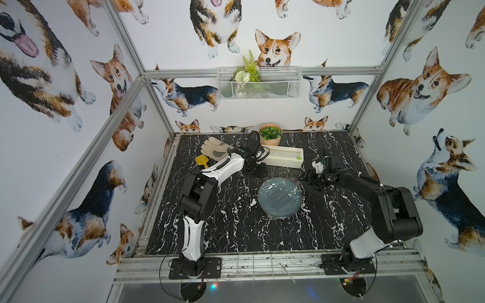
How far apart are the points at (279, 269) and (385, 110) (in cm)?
91.3
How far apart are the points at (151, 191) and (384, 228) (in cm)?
104.3
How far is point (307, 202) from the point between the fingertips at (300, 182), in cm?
10.6
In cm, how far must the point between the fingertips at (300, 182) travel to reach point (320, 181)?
13.4
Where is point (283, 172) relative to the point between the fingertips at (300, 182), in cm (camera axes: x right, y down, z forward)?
-7.2, -3.4, 11.3
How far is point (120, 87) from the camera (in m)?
0.80
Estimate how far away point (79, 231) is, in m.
0.59
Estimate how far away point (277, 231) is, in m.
0.85
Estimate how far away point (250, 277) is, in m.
0.74
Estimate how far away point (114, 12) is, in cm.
73.4
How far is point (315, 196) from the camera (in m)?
0.95
